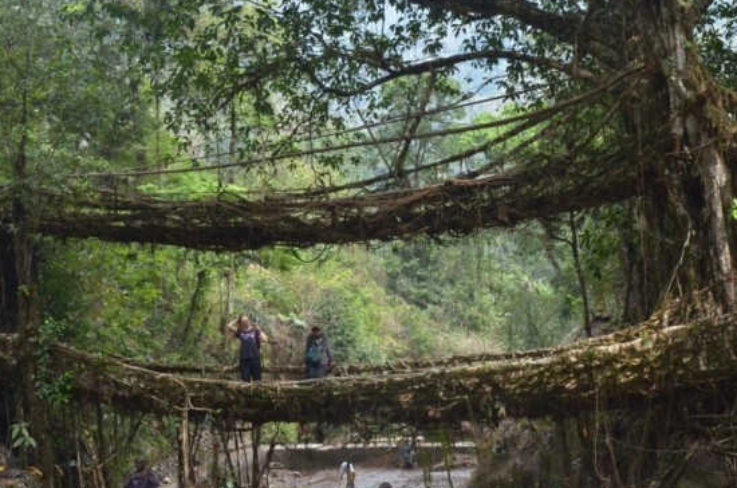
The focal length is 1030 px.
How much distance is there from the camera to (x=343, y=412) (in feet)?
40.8

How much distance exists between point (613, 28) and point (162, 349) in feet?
37.3

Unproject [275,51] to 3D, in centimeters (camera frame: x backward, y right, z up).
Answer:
(-1563, -138, 287)

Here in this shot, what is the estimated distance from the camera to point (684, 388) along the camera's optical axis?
461 inches

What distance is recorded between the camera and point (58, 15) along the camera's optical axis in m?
18.5

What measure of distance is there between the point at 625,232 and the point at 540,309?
1602 cm

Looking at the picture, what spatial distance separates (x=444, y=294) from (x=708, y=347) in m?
25.2

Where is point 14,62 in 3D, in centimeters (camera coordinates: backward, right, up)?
(-1577, -522, 268)

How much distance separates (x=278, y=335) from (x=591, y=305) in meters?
9.98

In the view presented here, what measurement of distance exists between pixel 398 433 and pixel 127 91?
8249 millimetres

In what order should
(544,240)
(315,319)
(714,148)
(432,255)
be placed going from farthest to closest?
(432,255), (315,319), (544,240), (714,148)

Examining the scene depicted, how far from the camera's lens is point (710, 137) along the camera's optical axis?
11.7 meters

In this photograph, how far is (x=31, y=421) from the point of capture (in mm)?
14758

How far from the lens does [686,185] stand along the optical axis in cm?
1208

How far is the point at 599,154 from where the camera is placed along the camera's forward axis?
1258 cm

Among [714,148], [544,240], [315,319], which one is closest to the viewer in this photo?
[714,148]

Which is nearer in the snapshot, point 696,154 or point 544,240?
point 696,154

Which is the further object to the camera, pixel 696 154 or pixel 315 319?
pixel 315 319

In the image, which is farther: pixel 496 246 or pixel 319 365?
pixel 496 246

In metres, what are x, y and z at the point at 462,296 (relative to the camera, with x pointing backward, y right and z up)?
(-36.14, 3.33, -1.86)

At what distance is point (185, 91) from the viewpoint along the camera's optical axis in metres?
16.0

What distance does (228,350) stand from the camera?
84.4 feet

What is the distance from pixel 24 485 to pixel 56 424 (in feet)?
3.40
